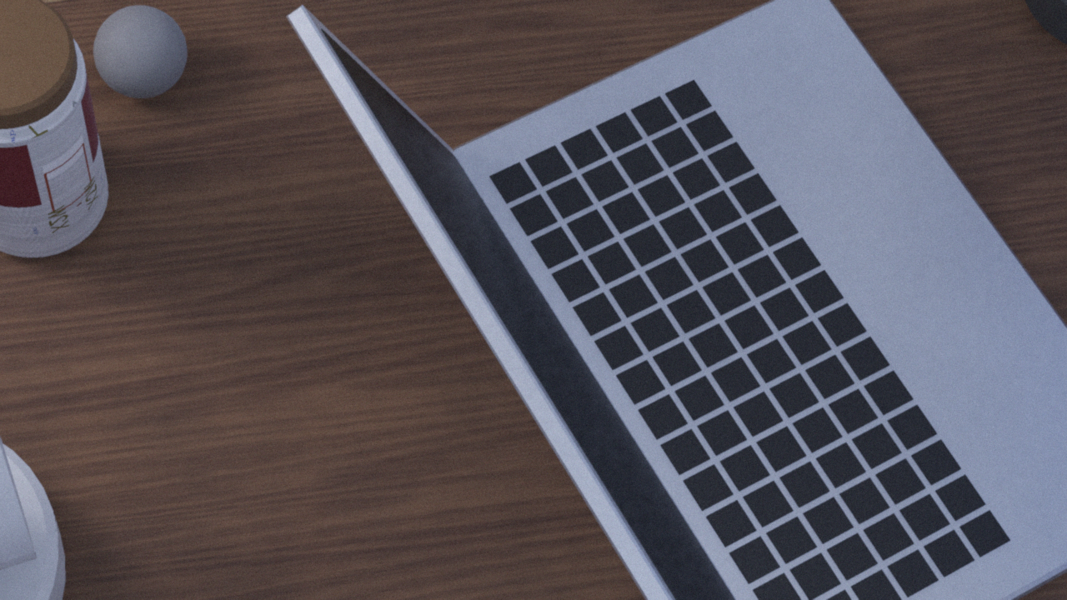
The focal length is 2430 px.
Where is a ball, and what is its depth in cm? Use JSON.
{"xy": [140, 52], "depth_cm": 110.4}
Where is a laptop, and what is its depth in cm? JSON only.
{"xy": [753, 317], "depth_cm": 109.4}
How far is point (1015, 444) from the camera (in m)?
1.076
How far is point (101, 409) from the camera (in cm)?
106.8
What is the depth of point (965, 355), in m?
1.094
